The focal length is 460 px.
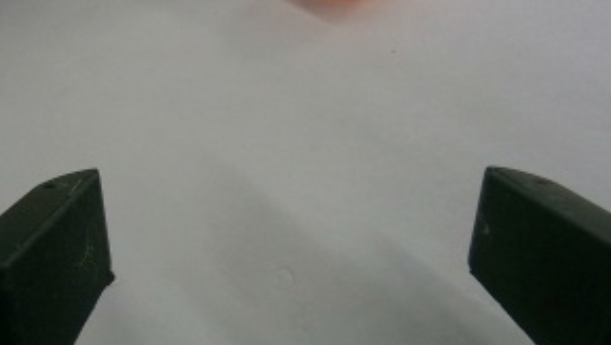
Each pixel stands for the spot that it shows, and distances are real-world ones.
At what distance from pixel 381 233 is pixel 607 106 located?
77 mm

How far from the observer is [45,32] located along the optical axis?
0.670ft

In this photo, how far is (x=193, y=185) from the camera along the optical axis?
15.1cm

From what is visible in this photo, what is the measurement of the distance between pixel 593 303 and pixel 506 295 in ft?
0.066

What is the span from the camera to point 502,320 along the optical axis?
118 mm

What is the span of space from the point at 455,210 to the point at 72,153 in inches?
5.28

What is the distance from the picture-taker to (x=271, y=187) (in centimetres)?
14.7

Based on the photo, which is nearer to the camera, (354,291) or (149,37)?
(354,291)

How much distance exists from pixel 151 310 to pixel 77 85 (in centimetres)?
10.5

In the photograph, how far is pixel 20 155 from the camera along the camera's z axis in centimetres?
16.8

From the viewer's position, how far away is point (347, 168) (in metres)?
0.147

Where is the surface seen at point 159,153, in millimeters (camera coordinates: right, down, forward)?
(-52, -7, 160)

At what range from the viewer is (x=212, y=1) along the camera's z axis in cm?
19.8

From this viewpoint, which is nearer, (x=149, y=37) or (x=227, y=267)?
(x=227, y=267)

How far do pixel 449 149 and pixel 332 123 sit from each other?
37mm

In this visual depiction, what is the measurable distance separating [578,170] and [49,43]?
21.0cm

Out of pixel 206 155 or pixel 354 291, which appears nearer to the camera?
pixel 354 291

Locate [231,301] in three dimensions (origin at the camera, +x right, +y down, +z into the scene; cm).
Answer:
(-2.1, 3.7, 12.9)

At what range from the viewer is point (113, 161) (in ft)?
0.527

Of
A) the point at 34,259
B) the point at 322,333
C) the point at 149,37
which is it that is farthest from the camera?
the point at 149,37

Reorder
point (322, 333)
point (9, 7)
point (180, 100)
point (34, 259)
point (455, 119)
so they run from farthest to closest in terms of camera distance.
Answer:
point (9, 7) > point (180, 100) > point (455, 119) > point (322, 333) > point (34, 259)

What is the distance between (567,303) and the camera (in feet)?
0.253

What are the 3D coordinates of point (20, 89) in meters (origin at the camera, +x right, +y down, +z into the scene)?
(-0.123, -0.036, 0.187)
